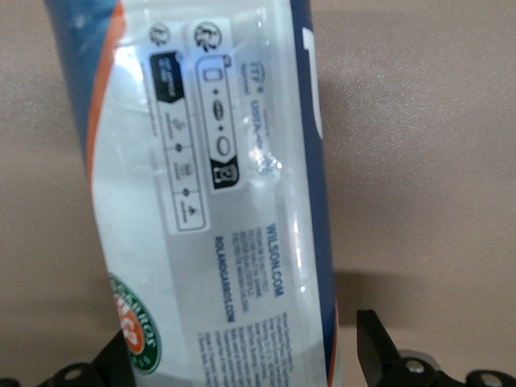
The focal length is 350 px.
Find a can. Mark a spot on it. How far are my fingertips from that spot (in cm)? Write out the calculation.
Where the fingertips would meet: pixel (255, 316), depth ≈ 16.4 cm
Can: pixel (205, 199), depth ≈ 8.2 cm
Ahead = object depth - fingertip depth = 8.2 - 16.4 = -8.2 cm
Right of the fingertips ≈ -0.7 cm
Down from the fingertips ≈ -5.8 cm
Total distance = √(ahead² + right² + down²) = √((-8.2)² + (-0.7)² + (-5.8)²) = 10.1 cm
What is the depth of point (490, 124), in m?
0.14
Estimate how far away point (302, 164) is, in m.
0.09
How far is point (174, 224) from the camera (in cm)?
8.3
